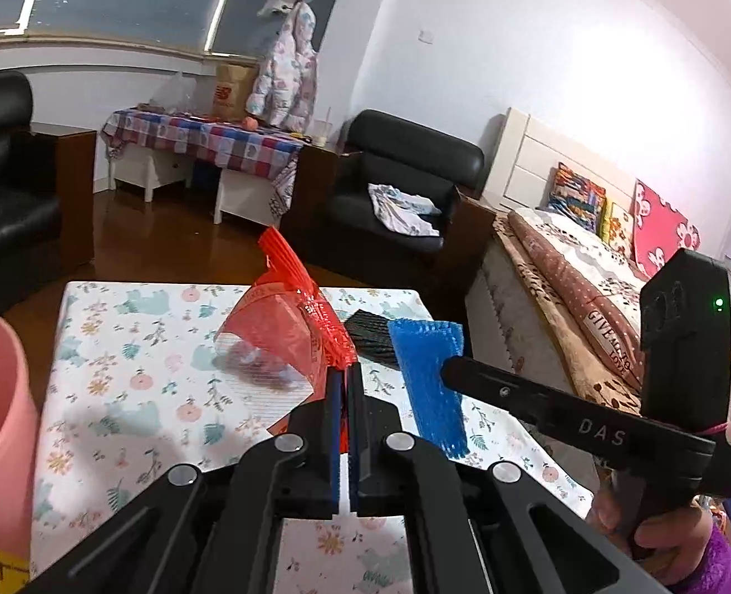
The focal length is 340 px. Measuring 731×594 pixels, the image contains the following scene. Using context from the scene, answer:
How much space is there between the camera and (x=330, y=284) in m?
1.515

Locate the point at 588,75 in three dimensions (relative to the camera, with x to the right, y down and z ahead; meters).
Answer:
(1.472, -1.397, 1.511)

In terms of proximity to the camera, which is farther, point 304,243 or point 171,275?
point 304,243

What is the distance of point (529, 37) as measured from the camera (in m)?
1.500

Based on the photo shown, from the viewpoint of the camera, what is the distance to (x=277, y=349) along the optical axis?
138mm

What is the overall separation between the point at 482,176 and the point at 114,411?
2.048 meters

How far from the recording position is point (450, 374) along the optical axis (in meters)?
0.176

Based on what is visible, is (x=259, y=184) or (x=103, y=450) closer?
(x=103, y=450)

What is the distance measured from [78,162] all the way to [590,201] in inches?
95.90

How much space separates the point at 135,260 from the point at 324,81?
4.827 feet

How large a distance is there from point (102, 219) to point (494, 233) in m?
1.935

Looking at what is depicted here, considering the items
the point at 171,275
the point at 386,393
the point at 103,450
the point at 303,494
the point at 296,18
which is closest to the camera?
the point at 303,494

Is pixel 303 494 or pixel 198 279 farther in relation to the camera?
pixel 198 279

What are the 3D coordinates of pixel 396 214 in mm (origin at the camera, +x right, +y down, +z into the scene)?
(138, -359, 1458)

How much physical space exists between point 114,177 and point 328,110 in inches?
56.53

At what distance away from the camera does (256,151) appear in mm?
1448

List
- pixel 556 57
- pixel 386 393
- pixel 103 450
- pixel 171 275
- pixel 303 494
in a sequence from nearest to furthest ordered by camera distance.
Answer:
1. pixel 303 494
2. pixel 103 450
3. pixel 386 393
4. pixel 171 275
5. pixel 556 57

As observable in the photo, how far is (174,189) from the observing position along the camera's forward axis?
1.964 meters

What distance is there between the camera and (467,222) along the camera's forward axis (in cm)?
139.0

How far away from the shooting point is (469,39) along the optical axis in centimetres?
158.9

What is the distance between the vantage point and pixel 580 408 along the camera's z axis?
4.12 inches

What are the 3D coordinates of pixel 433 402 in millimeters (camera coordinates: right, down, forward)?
(40, 62, 191)

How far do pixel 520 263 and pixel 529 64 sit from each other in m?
1.503
